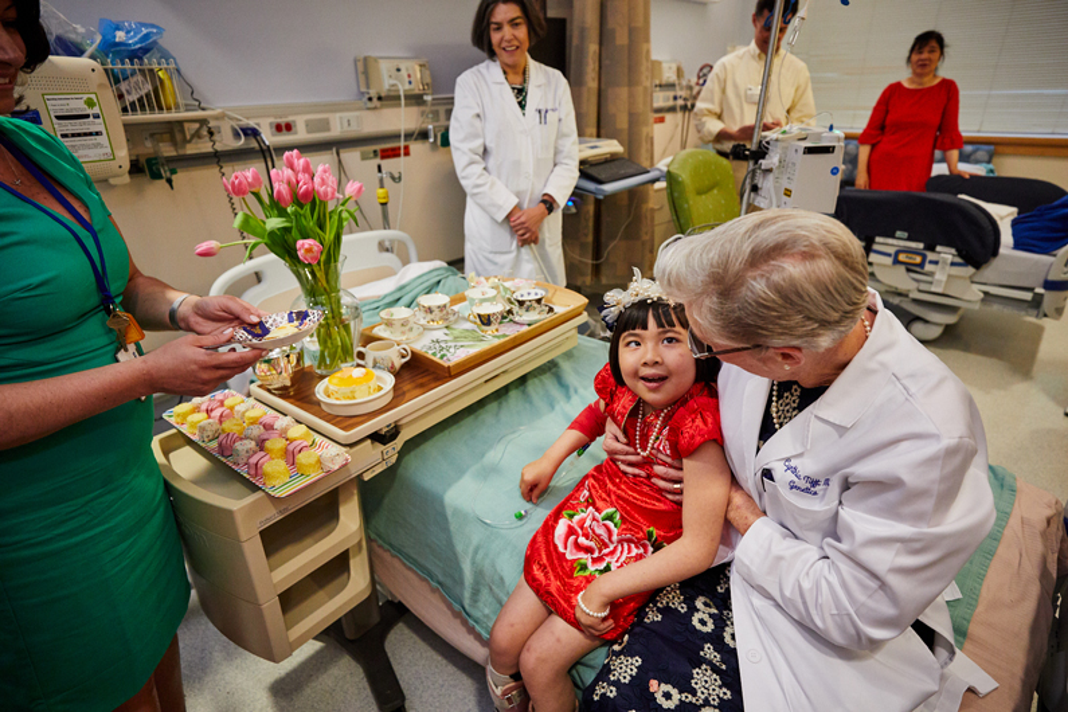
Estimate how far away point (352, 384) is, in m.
1.30
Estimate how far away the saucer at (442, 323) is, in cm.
169.6
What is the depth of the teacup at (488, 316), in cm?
165.2
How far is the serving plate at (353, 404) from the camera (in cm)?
127.5
